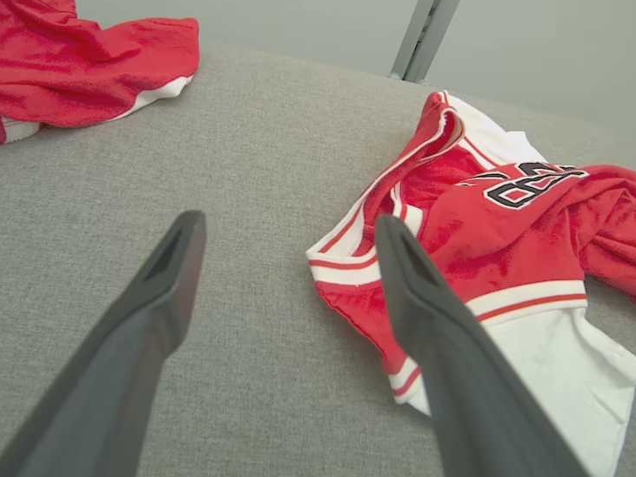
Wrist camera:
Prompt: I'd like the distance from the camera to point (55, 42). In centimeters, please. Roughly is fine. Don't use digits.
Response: thirty-two centimetres

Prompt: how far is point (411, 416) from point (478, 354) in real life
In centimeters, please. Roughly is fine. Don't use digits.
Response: seventeen centimetres

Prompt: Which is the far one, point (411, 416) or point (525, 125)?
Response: point (525, 125)

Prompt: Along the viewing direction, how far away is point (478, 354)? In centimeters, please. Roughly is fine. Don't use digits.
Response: seven centimetres

